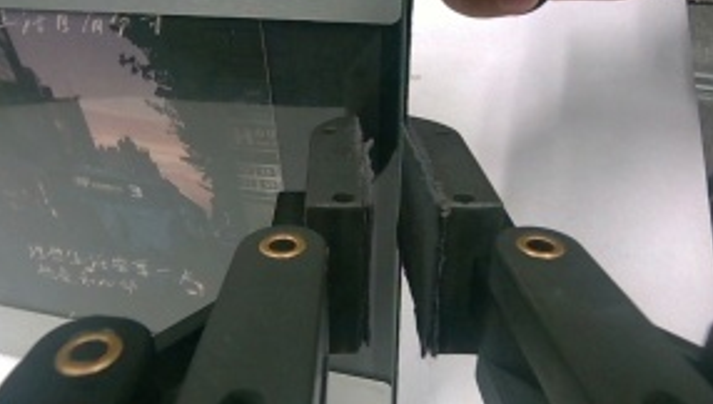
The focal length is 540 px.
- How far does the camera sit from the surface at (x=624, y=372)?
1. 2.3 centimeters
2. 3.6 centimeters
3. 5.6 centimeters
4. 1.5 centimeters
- 3
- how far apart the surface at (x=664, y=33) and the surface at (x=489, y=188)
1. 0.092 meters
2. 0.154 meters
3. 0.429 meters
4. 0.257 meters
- 4
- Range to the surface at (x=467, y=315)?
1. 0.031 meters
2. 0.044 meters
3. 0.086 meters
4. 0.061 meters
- 3
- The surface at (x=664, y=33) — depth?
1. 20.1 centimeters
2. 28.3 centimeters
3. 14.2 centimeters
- 2
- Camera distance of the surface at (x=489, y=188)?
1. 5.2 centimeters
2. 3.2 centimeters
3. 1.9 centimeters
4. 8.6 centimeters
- 4
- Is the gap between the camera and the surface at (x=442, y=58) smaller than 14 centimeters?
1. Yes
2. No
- 2
